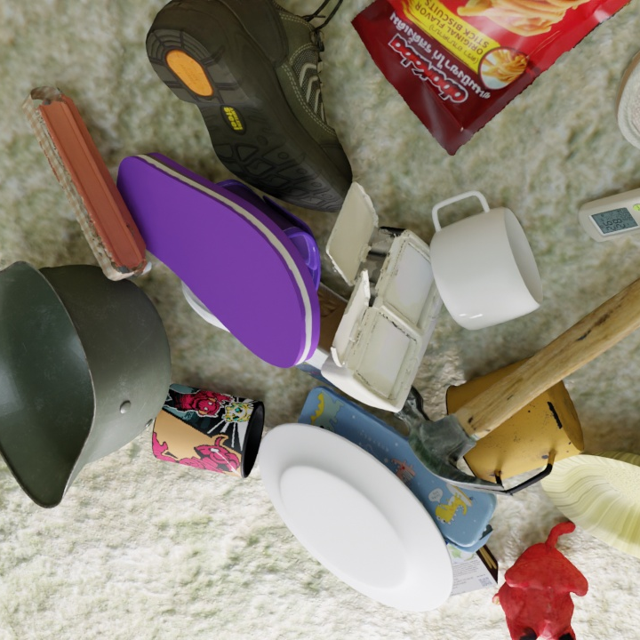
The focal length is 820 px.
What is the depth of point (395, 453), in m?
0.76
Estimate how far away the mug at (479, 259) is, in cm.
68.7
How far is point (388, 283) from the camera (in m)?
0.64
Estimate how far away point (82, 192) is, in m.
0.71
